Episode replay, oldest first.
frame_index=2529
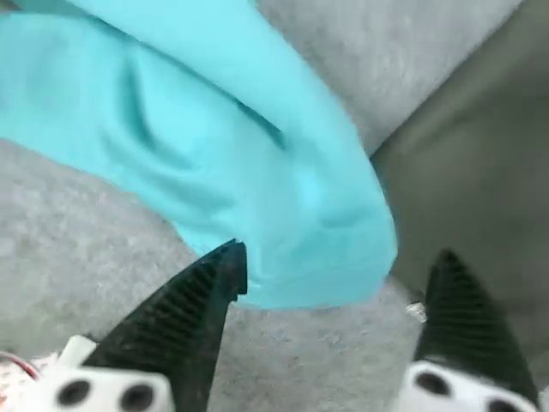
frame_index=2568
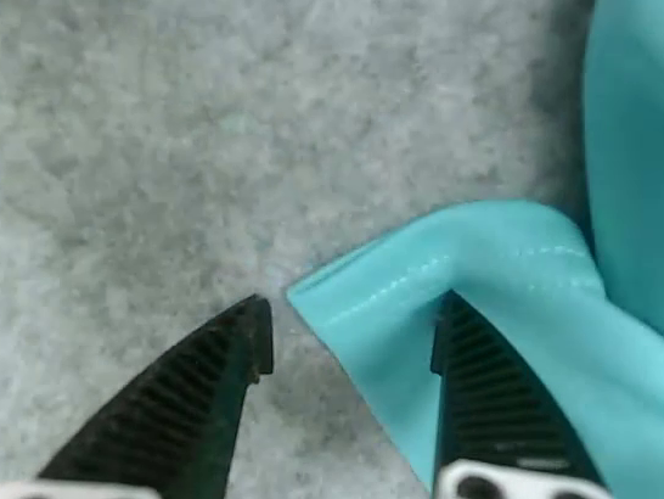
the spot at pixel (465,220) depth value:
4.4 inches
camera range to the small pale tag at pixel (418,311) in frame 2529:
9.6 inches
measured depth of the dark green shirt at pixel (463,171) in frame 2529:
7.8 inches
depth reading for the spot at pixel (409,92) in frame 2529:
7.8 inches
